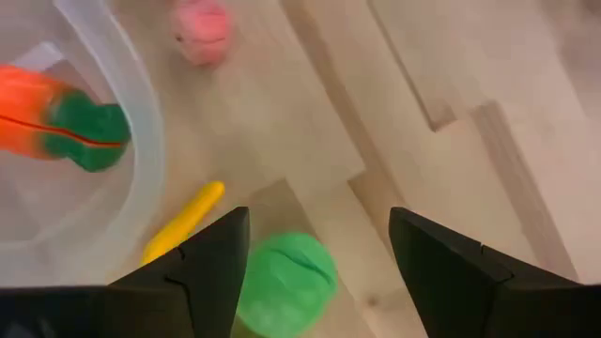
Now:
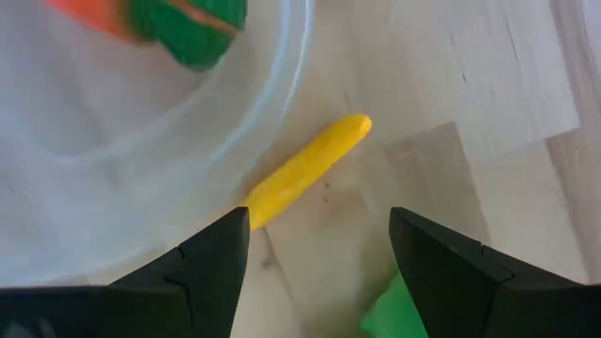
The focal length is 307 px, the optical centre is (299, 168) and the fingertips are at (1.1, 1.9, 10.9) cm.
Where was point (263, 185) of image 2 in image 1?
[154, 239]
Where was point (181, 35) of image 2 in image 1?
[80, 156]
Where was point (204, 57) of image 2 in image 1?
[100, 166]
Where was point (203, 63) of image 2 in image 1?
[100, 169]
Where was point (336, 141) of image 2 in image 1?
[201, 202]
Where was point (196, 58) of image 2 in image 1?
[97, 166]
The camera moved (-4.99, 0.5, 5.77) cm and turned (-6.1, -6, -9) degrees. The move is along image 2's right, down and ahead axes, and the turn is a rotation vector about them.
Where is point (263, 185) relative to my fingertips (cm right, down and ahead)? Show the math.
In image 1: (154, 239)
Lens distortion: small
With the camera's turn undone = (154, 239) rotated by (6.1, 6, 9) degrees = (187, 183)
Shift in x = 187 - 263 = -76 px
Pixels from centre = 187 - 299 = -112 px
Depth = (focal length * move right - pixels from centre * move ahead) / shift = (307 * (-4.99) - (-112) * 5.77) / (-76) = (-1531.93 - (-646.24)) / (-76) = -885.69 / (-76) = 11.7 cm
Right of the camera = (x - centre x) * depth / focal length = (263 - 299) * 11.7 / 307 = -1.4 cm
Down from the camera = (y - centre y) * depth / focal length = (185 - 168) * 11.7 / 307 = 0.6 cm
Offset = (right, down, depth) - fingertips = (-1.4, 0.6, 11.7) - (1.1, 1.9, 10.9) = (-2.5, -1.3, 0.8) cm
Would closing now pinch that exact spot? maybe
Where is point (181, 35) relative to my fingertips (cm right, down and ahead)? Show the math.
In image 1: (80, 156)
Lens distortion: small
With the camera's turn undone = (80, 156) rotated by (6.1, 6, 9) degrees = (129, 95)
Shift in y = 95 - 35 = 60 px
Pixels from centre = 95 - 168 = -73 px
Depth = (focal length * move down - pixels from centre * move ahead) / shift = (307 * 0.5 - (-73) * 5.77) / 60 = (153.5 - (-421.21)) / 60 = 574.71 / 60 = 9.6 cm
Right of the camera = (x - centre x) * depth / focal length = (181 - 299) * 9.6 / 307 = -3.7 cm
Down from the camera = (y - centre y) * depth / focal length = (35 - 168) * 9.6 / 307 = -4.2 cm
Offset = (right, down, depth) - fingertips = (-3.7, -4.2, 9.6) - (1.1, 1.9, 10.9) = (-4.8, -6.1, -1.3) cm
Would closing now pinch that exact spot? no
